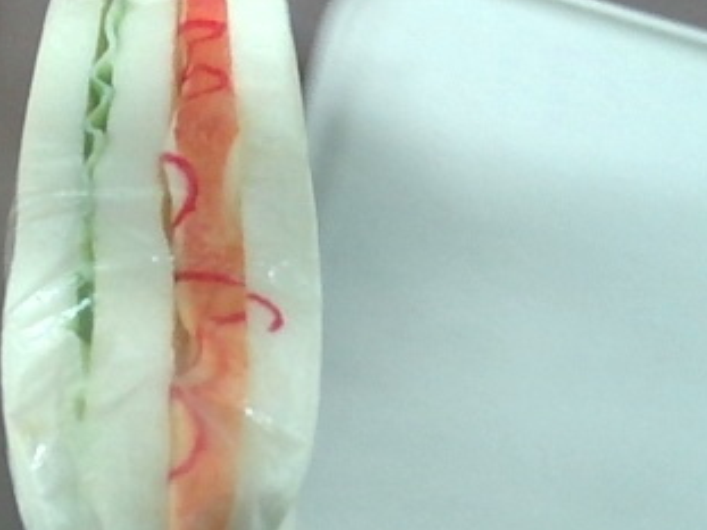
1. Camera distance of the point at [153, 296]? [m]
0.126 m
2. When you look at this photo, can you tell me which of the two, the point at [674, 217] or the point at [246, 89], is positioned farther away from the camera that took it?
the point at [674, 217]
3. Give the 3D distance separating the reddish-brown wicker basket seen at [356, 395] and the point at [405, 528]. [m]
not in the image
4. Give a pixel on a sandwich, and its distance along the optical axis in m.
[162, 344], 0.124 m
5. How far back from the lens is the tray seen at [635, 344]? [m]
0.360 m
